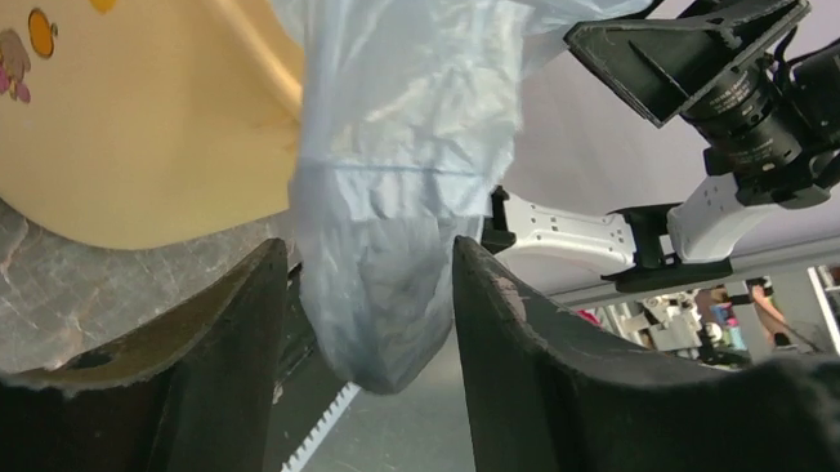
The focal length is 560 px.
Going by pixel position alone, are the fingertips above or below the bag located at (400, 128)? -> below
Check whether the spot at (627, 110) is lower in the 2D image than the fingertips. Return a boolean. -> false
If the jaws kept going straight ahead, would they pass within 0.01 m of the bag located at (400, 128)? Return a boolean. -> false
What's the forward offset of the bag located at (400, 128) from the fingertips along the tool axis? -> 24 mm
